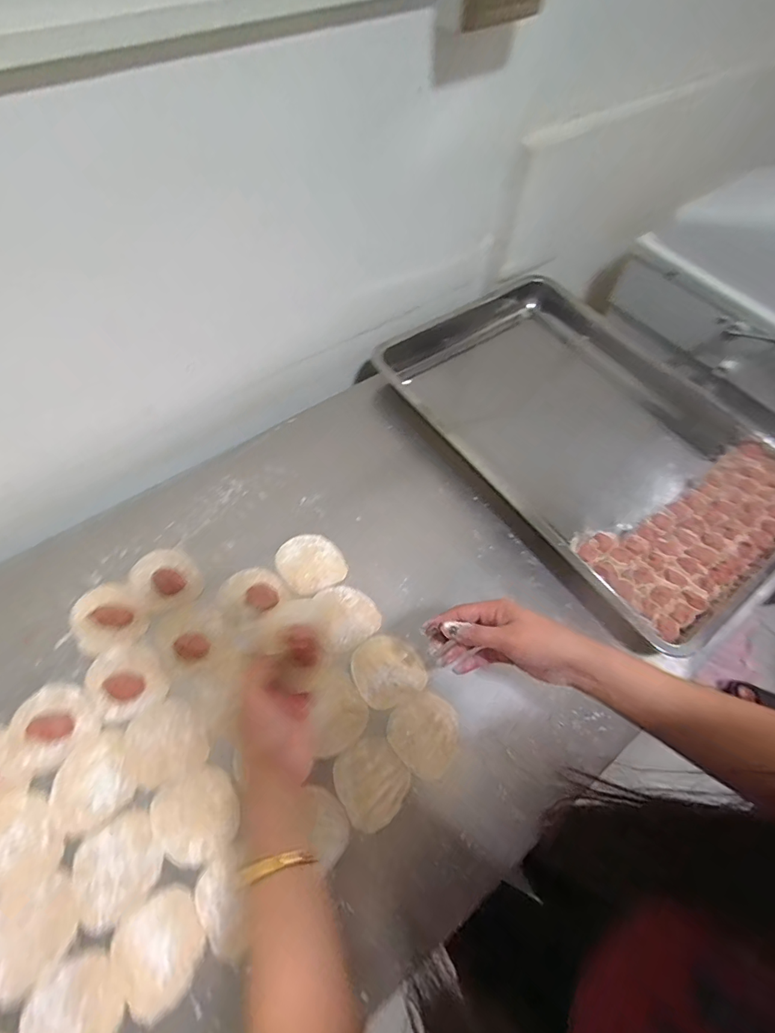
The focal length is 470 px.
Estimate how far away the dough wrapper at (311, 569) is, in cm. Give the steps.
Edges: (279, 576), (340, 550)
True size ≈ 8.4 cm
Size in pixels = √((340 - 279)² + (576 - 550)²) = 66 px
Depth = focal length × true size / size in pixels = 470 × 8.4 / 66 = 59.8 cm
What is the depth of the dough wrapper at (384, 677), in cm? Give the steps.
Edges: (356, 688), (417, 651)
True size ≈ 8.1 cm
Size in pixels = √((417 - 356)² + (688 - 651)²) = 71 px
Depth = focal length × true size / size in pixels = 470 × 8.1 / 71 = 53.6 cm
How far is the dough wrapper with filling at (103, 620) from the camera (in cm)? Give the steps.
Edges: (72, 636), (141, 602)
True size ≈ 9.1 cm
Size in pixels = √((141 - 72)² + (636 - 602)²) = 77 px
Depth = focal length × true size / size in pixels = 470 × 9.1 / 77 = 55.5 cm
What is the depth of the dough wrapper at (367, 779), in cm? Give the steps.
Edges: (339, 755), (390, 823)
True size ≈ 8.7 cm
Size in pixels = √((390 - 339)² + (823 - 755)²) = 85 px
Depth = focal length × true size / size in pixels = 470 × 8.7 / 85 = 48.1 cm
